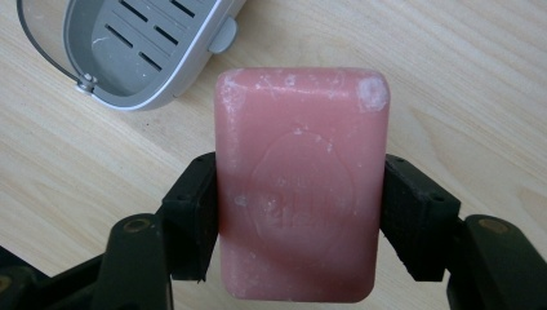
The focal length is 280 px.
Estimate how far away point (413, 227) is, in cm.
7.3
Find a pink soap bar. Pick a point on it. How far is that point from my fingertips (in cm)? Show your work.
Where the fingertips would meet: pixel (295, 171), depth ≈ 11.2 cm
Pink soap bar: pixel (301, 118), depth ≈ 7.5 cm
Forward = object depth − fingertip depth = 7.5 − 11.2 = -3.7 cm
Right of the fingertips ≈ -0.1 cm
Down from the fingertips ≈ -1.6 cm
Total distance = √(forward² + right² + down²) = √((-3.7)² + (-0.1)² + (-1.6)²) = 4.0 cm
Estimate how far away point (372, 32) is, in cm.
17.3
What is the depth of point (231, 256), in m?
0.085
